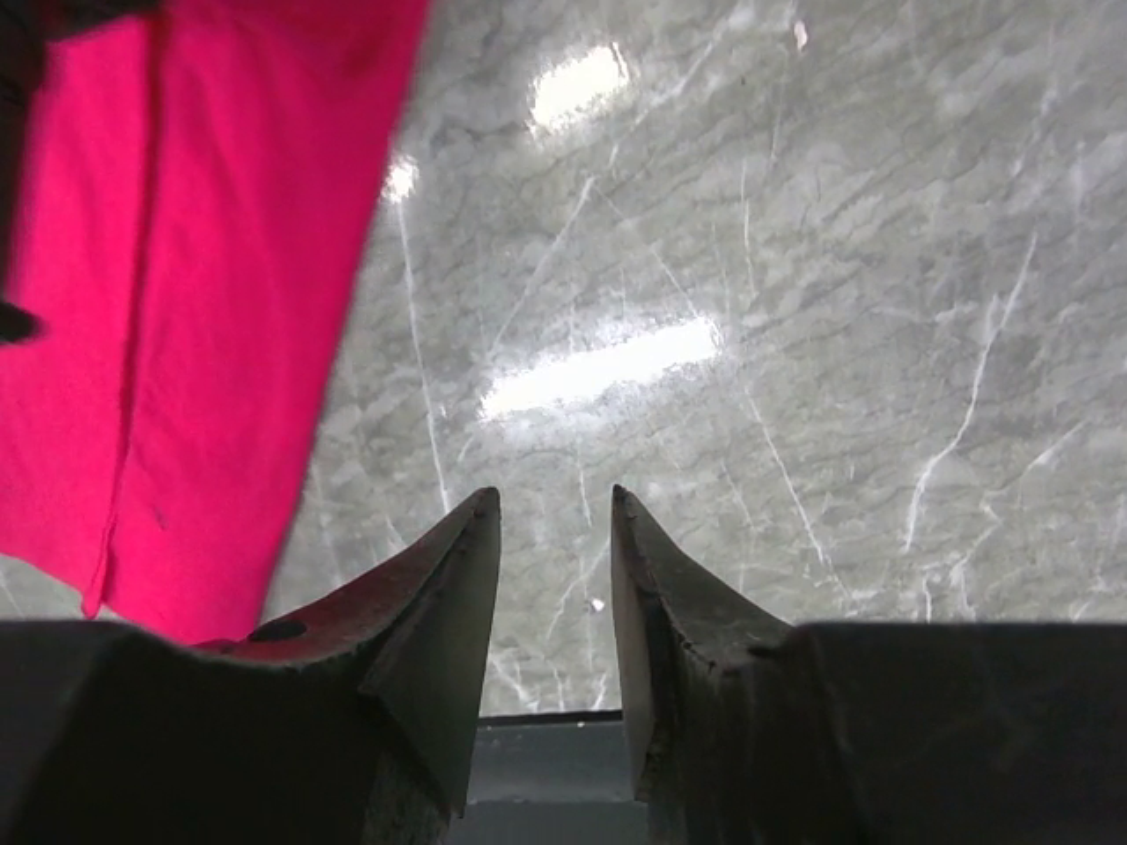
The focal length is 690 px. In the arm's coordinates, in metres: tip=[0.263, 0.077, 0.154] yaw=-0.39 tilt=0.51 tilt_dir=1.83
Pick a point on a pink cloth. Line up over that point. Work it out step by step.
Pink cloth: at (208, 150)
Going straight down, the gripper lands at: (687, 305)
Gap right in the picture ~ -0.209 m
Gap up in the picture ~ 0.054 m
Picture right, in the arm's axes = (cos(yaw), sin(yaw)) = (cos(-0.39), sin(-0.39)) = (0.925, -0.380)
Picture up, in the arm's axes = (-sin(yaw), cos(yaw)) = (0.380, 0.925)
Move = gap right * picture right + gap up * picture up = -0.209 * (0.925, -0.380) + 0.054 * (0.380, 0.925) = (-0.173, 0.129) m
Target = tip + move = (0.263, 0.077) + (-0.173, 0.129) = (0.090, 0.206) m
Distance to move = sqrt((-0.173)**2 + 0.129**2) = 0.216 m
Lined up already (within 0.02 m)? 0.216 >= 0.02, so no
